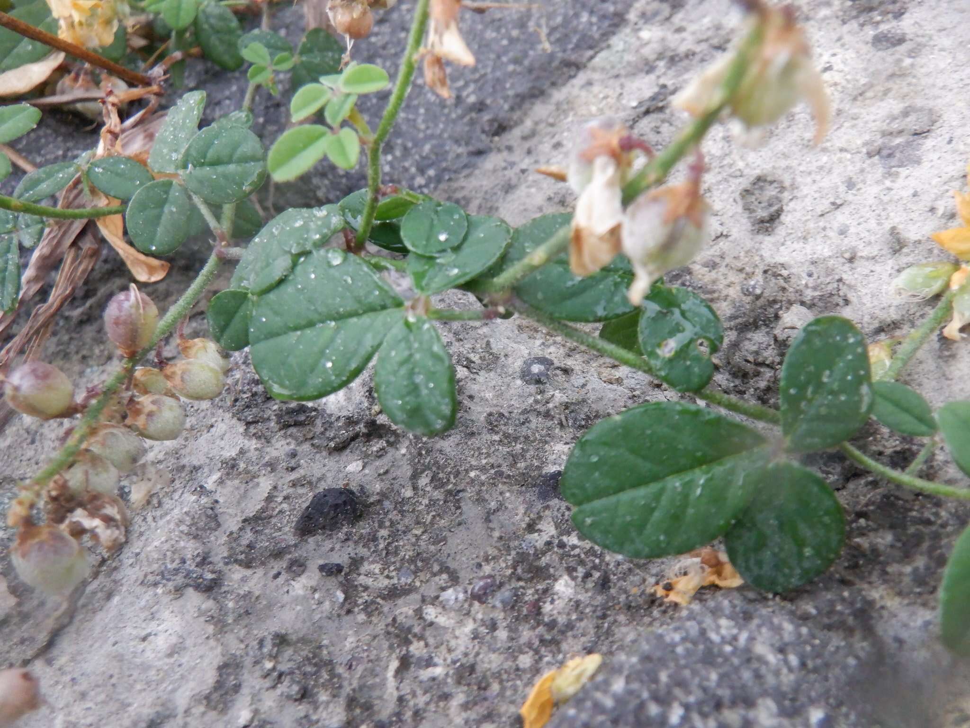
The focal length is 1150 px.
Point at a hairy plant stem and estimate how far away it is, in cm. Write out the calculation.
Location: (123, 376)
Edges: (34, 490), (218, 259)
Span in the image = sqrt((218 - 34)^2 + (490 - 259)^2) = 295 px
Actual span: about 2.5 cm
Distance = focal length * actual span / span in the image = 1150 * 2.5 / 295 = 9.7 cm
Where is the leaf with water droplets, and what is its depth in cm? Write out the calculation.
Location: (660, 477)
Edges: (570, 501), (767, 452)
Span in the image = sqrt((767 - 570)^2 + (501 - 452)^2) = 203 px
Actual span: about 1.5 cm
Distance = focal length * actual span / span in the image = 1150 * 1.5 / 203 = 8.5 cm
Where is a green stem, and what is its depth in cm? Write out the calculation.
Location: (643, 363)
Edges: (511, 307), (777, 423)
Span in the image = sqrt((777 - 511)^2 + (423 - 307)^2) = 290 px
Actual span: about 2.3 cm
Distance = focal length * actual span / span in the image = 1150 * 2.3 / 290 = 9.1 cm
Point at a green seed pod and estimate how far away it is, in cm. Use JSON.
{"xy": [49, 559], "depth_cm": 8.7}
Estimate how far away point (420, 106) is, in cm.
13.1
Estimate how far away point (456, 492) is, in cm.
9.9
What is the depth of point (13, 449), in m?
0.116
